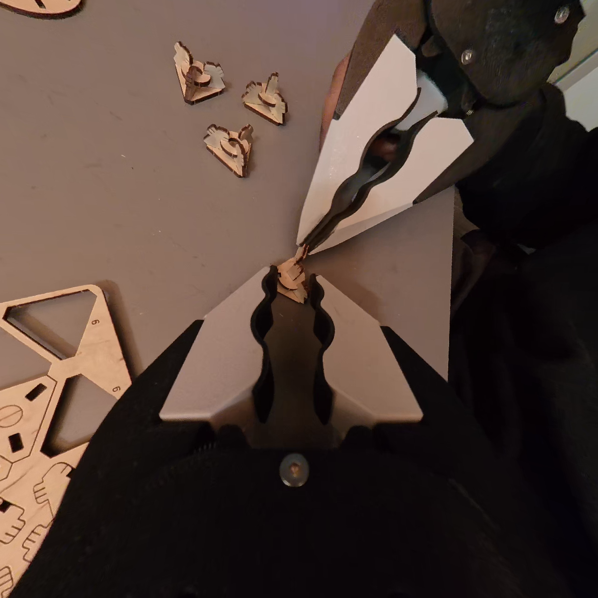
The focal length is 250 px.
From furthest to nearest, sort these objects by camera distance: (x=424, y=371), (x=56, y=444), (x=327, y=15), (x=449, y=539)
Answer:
(x=327, y=15), (x=56, y=444), (x=424, y=371), (x=449, y=539)

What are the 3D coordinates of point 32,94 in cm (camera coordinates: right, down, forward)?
(-13.6, -10.5, 12.8)

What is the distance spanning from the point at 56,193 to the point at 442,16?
19.2cm

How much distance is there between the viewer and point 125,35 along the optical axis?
15.7 centimetres

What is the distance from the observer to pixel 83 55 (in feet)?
0.47

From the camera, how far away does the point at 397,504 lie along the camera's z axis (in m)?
0.05

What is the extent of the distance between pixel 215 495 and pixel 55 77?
0.21 meters

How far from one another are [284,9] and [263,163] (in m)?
0.17

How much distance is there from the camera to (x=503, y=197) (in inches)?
10.88

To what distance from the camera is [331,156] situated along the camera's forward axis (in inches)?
5.01

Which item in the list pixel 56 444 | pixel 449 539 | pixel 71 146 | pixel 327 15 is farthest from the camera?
pixel 327 15

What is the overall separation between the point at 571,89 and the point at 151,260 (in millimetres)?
3336

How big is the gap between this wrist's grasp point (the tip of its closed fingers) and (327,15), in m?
0.28

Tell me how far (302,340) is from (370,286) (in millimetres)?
69

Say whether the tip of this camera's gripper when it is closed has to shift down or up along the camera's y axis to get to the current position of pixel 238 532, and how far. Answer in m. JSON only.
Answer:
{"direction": "down", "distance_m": 0.054}

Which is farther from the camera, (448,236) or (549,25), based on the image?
(448,236)

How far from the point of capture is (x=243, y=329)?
0.300 ft

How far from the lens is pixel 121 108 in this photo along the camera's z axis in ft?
0.47

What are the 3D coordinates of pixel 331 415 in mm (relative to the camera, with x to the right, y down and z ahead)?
(10, 35, 76)

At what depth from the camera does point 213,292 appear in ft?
0.46

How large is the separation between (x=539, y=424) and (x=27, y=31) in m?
0.41

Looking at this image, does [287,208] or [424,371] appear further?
[287,208]

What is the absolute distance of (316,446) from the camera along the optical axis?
14.0 centimetres

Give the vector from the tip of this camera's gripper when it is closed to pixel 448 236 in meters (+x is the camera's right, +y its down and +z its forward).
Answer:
(0.141, -0.044, 0.084)

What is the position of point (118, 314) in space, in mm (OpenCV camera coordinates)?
(-86, 7, 119)

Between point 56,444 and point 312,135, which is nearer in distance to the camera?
point 56,444

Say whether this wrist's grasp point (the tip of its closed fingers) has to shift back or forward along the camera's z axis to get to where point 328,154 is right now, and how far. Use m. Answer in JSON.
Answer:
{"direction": "back", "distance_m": 0.025}
